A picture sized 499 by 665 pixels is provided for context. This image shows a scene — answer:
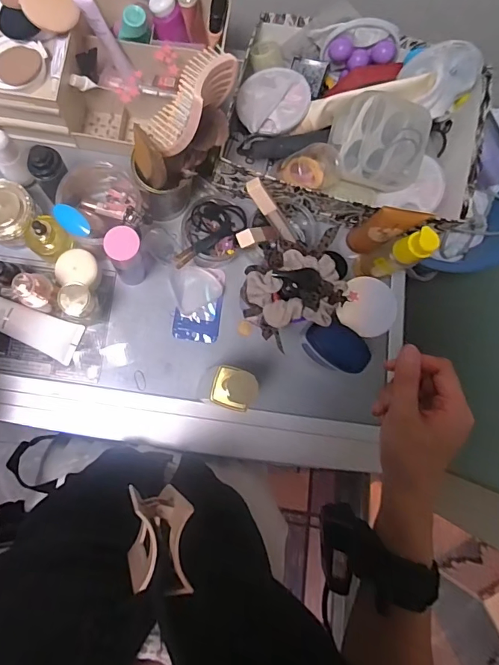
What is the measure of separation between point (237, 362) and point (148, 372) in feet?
0.38

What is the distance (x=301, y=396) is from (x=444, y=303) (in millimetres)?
658

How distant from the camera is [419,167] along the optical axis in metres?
0.54

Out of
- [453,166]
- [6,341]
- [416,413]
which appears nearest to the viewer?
[416,413]

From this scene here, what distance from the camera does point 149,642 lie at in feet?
0.82

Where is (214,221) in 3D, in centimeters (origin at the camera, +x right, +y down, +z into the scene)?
(-5.1, -15.4, 55.9)

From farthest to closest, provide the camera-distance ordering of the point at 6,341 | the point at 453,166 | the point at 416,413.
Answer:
the point at 453,166 → the point at 6,341 → the point at 416,413

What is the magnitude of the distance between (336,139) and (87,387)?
0.43 meters

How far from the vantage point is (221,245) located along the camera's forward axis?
1.835ft

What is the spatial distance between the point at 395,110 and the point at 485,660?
1.62m

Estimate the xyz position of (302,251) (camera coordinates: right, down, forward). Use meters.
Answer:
(0.047, -0.086, 0.437)

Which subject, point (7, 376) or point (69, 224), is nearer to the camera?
point (69, 224)

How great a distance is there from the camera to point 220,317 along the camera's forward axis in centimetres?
57.0

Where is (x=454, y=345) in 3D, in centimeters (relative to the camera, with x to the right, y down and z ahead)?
(43.9, 0.8, 108.7)

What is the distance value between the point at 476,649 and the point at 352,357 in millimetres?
1447

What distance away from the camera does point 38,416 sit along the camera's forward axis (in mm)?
526

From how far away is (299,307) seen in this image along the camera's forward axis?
16.90 inches

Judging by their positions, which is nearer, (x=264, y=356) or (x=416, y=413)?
(x=416, y=413)

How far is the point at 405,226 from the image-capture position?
0.50 m

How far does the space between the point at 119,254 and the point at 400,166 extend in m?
0.36

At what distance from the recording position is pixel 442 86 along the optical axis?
1.728ft

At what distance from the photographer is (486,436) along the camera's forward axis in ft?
3.43

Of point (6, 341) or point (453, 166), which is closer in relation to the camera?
point (6, 341)
